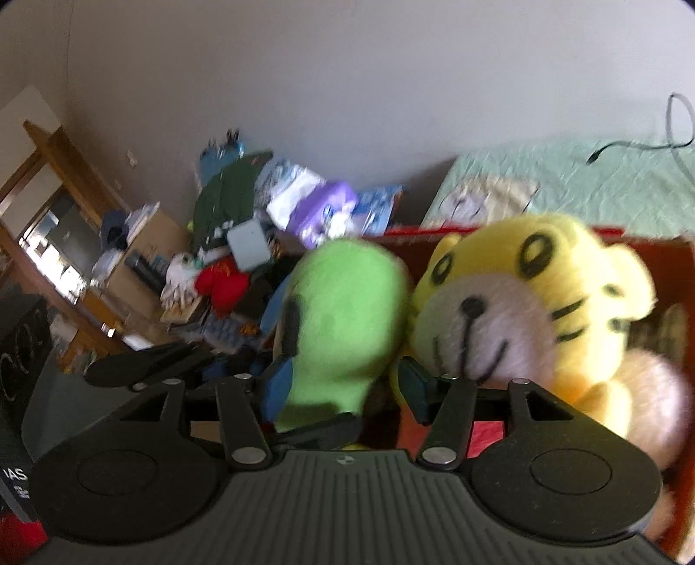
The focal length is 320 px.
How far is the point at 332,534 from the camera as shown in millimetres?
37

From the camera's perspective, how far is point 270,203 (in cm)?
61.3

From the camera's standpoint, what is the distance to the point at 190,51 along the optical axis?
621 millimetres

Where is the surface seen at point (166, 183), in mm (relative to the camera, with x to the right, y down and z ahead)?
(-837, -454, 1278)

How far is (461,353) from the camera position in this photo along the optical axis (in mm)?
122

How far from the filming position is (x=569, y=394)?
89mm

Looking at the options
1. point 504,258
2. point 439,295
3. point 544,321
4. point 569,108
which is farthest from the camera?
point 569,108

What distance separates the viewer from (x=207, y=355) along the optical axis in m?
0.183

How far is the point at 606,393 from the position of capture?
7.5cm

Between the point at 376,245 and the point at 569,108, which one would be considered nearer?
the point at 376,245

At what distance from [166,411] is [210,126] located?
0.998m

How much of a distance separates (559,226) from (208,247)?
70.3 cm

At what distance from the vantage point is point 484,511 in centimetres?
4.0

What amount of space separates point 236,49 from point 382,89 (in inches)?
14.74

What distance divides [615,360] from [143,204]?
2143mm

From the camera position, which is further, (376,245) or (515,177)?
(515,177)

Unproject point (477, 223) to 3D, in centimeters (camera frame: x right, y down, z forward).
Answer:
(17.5, -7.8, 40.7)

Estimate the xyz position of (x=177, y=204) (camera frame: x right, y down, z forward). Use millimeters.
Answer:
(-832, -374, 1394)

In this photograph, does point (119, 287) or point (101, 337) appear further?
point (101, 337)

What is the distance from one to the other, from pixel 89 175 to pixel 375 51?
221.0 centimetres

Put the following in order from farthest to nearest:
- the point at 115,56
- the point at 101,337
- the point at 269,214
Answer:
the point at 101,337
the point at 115,56
the point at 269,214

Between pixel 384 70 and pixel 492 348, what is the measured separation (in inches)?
22.24

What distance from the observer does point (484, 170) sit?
0.480 meters
